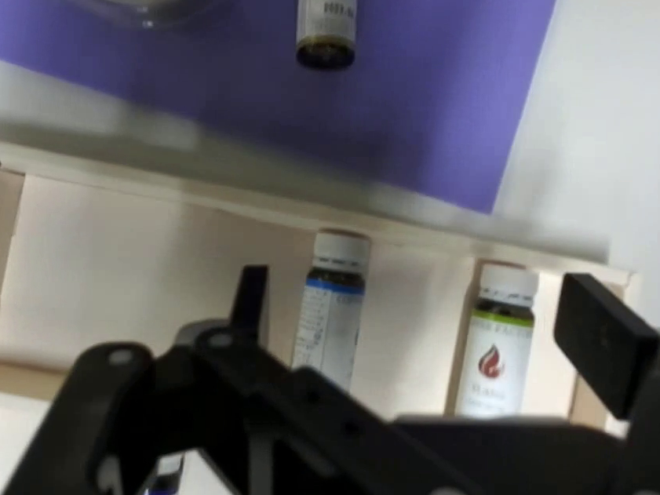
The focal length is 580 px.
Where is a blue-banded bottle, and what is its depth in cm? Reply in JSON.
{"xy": [331, 319], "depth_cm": 21.8}
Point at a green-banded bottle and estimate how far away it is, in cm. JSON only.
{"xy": [496, 358], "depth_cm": 21.9}
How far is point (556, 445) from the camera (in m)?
0.091
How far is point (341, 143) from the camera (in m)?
0.246
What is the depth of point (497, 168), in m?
0.246
